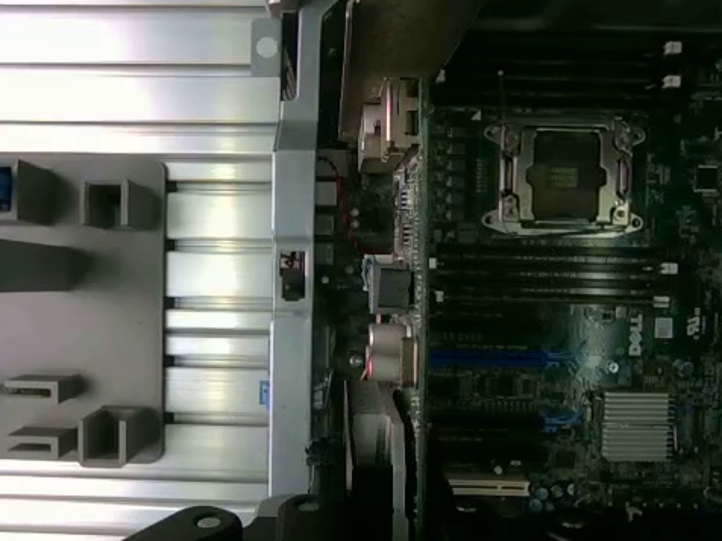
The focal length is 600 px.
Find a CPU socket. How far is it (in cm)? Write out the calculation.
Pixel: (565, 165)
Edges: (500, 175), (632, 177)
Size in pixels = √((632 − 500)² + (177 − 175)²) = 132 px
True size ≈ 8.4 cm
Distance = focal length × true size ÷ size in pixels = 600 × 8.4 ÷ 132 = 38.2 cm
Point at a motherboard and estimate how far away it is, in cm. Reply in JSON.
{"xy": [598, 276], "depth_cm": 38.0}
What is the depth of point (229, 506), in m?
0.41
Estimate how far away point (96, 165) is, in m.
0.41
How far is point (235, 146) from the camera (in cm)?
40.4
